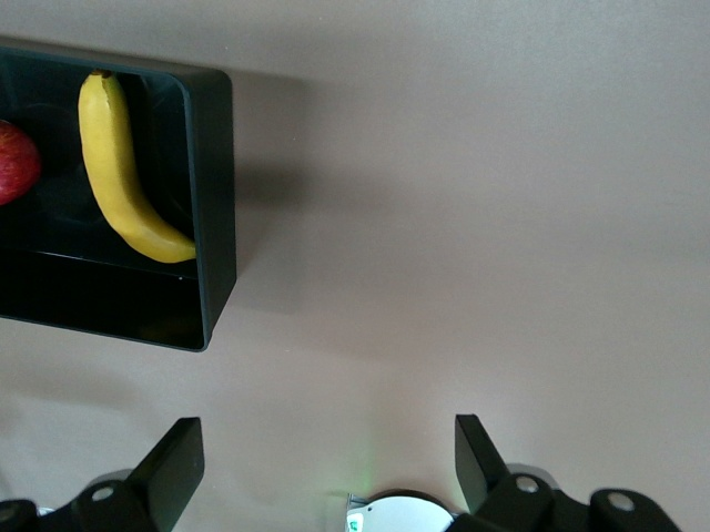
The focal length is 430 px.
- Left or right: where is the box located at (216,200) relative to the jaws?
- left
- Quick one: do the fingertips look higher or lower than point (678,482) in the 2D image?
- higher
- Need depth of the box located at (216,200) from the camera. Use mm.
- 369 millimeters
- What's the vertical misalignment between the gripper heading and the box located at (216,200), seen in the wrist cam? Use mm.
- 94 millimeters up
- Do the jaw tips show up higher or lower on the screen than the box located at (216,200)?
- lower
